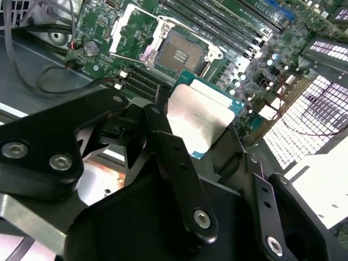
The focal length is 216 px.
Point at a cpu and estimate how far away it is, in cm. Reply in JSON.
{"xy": [202, 115], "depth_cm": 14.5}
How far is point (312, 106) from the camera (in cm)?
26.2
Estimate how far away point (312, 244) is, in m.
0.084
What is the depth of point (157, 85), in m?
0.321
